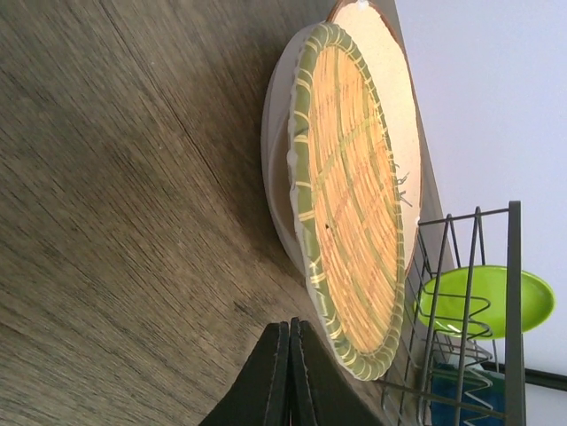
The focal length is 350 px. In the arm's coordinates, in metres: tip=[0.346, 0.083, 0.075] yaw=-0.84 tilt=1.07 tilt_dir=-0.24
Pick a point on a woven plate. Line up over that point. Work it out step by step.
Woven plate: pixel (354, 222)
Spot straight below the gripper: (146, 316)
Error right in the picture ≈ 0.114 m
Error up in the picture ≈ 0.039 m
Picture right, in the arm's axes = (cos(yaw), sin(yaw)) = (cos(-0.84), sin(-0.84)) = (0.667, -0.745)
Picture up, in the arm's axes = (-sin(yaw), cos(yaw)) = (0.745, 0.667)
Move = error right × picture right + error up × picture up = 0.114 × (0.667, -0.745) + 0.039 × (0.745, 0.667) = (0.105, -0.059) m
Goal = tip + move = (0.346, 0.083) + (0.105, -0.059) = (0.451, 0.024) m
Length of the move = √(0.105² + (-0.059)²) = 0.120 m
Lined up to begin with (within 0.02 m)? 0.120 ≥ 0.02, so no
